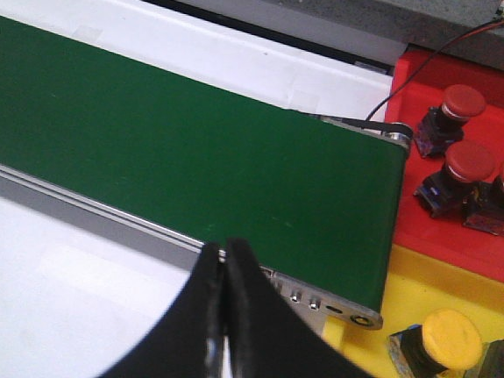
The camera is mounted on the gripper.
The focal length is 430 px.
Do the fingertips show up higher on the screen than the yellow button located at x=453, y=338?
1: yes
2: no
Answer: 1
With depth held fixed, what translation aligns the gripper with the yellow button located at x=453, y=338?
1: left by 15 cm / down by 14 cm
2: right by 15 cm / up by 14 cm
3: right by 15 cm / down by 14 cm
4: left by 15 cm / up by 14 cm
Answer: 3
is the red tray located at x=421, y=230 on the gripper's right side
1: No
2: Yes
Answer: 2
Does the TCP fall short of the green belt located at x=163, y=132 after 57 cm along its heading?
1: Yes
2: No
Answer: 2
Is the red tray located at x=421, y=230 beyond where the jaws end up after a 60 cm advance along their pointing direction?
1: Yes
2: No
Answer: 2
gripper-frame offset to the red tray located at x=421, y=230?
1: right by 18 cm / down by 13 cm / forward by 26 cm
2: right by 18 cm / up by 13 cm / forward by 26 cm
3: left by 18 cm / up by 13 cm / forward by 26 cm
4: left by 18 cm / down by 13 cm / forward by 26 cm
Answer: 1
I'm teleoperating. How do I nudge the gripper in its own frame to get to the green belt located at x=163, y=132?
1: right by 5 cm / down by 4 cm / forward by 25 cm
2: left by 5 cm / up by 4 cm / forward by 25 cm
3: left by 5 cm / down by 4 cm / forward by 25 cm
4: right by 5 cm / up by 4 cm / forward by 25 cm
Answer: 3
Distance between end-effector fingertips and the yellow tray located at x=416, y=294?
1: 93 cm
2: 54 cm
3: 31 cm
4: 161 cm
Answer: 3
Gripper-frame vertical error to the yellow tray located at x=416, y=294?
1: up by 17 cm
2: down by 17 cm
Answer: 2
